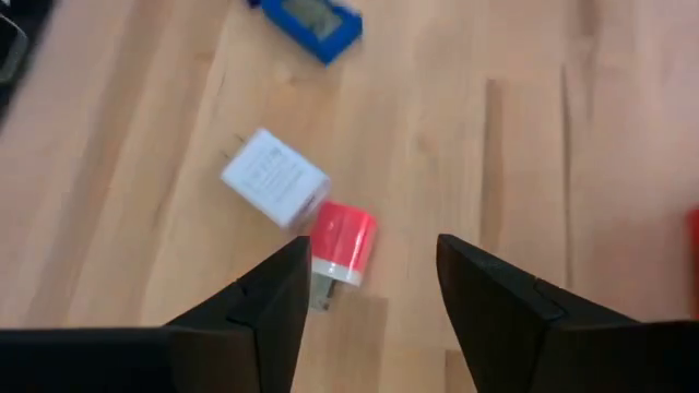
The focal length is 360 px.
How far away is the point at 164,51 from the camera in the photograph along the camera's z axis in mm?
244

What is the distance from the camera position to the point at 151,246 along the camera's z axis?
0.205 metres

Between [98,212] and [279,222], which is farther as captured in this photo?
[98,212]

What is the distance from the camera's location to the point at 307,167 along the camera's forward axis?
0.185 meters

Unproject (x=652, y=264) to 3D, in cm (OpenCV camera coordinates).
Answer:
(15.0, 3.6, 17.1)

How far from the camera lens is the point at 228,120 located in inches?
8.77

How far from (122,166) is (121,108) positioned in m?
0.043

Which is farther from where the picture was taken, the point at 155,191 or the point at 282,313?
the point at 155,191

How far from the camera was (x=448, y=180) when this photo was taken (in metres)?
0.195

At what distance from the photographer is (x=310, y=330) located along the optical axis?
181mm

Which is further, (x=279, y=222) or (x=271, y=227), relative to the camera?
(x=271, y=227)

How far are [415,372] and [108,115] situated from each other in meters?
0.246

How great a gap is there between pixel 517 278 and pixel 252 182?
0.141 meters

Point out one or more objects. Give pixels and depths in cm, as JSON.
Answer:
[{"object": "white plug block", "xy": [273, 179], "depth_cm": 18.3}, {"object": "wooden table", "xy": [482, 143], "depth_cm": 19.9}]

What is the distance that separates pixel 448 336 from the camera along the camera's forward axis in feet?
0.567

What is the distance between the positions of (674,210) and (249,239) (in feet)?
0.731

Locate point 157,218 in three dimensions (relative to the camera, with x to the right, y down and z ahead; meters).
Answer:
(-0.113, 0.016, 0.209)

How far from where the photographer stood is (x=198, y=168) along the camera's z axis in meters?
0.215
